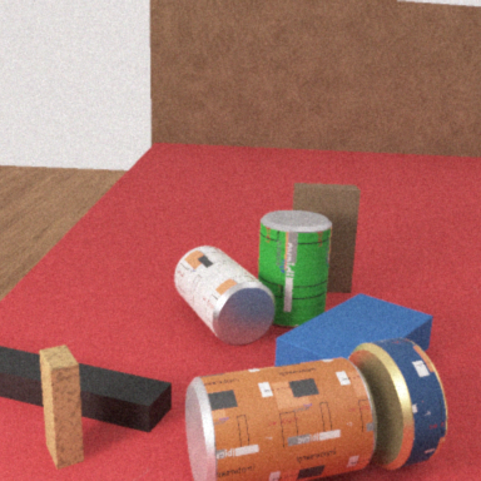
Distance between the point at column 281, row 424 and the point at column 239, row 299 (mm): 207
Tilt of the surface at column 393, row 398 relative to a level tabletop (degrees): 88
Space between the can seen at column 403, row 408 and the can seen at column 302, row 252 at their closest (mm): 159
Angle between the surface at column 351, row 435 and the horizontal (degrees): 76
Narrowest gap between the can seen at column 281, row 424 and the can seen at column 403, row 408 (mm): 7
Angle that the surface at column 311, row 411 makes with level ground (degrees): 47
